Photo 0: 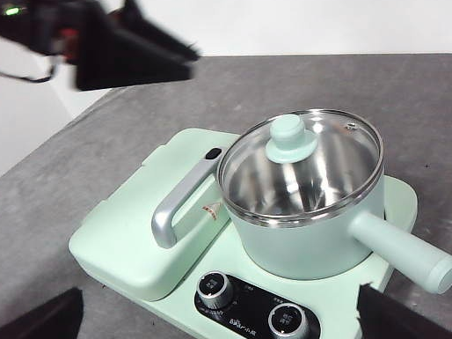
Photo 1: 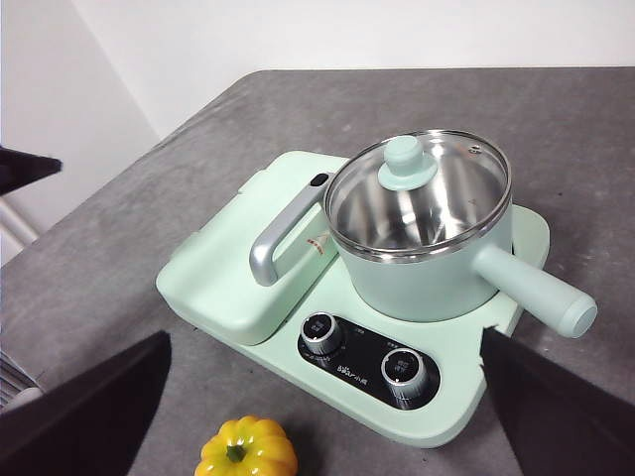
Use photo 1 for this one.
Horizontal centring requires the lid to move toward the left.
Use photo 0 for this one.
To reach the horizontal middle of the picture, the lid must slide left.
